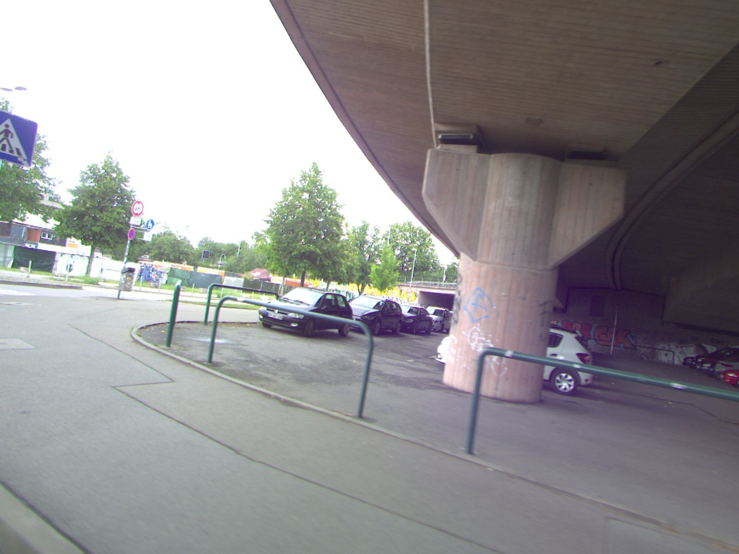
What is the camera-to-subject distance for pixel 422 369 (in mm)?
11080

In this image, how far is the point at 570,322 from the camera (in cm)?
4050

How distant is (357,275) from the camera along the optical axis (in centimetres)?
6368

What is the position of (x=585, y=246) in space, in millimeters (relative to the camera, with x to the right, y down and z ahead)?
(4066, -553, 8348)

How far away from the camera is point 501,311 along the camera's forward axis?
8.33m

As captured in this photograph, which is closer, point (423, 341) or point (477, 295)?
point (477, 295)

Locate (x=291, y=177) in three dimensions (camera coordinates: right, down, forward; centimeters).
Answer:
(-487, -606, 2929)

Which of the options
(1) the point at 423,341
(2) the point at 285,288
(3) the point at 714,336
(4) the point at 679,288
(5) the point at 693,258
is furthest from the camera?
(2) the point at 285,288

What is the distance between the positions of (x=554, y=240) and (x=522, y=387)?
272 centimetres

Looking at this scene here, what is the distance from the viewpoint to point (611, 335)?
38.9m

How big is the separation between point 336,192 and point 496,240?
2331 centimetres

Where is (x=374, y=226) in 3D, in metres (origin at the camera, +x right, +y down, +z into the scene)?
(0.86, -7.53, 71.68)

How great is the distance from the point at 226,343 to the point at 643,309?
39.2m

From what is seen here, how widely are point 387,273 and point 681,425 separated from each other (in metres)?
34.6

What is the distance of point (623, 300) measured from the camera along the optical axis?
38819 millimetres

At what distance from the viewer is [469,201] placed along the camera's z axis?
29.0ft

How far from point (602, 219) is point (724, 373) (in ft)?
63.0

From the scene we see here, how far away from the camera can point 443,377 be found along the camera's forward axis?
405 inches

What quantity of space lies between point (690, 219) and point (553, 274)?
1388 cm

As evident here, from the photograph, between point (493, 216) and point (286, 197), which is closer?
point (493, 216)

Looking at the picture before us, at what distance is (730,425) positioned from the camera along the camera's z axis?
10.1 meters

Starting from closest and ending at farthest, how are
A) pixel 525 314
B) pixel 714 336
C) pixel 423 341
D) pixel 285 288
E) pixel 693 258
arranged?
pixel 525 314
pixel 423 341
pixel 693 258
pixel 714 336
pixel 285 288

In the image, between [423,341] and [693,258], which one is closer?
[423,341]
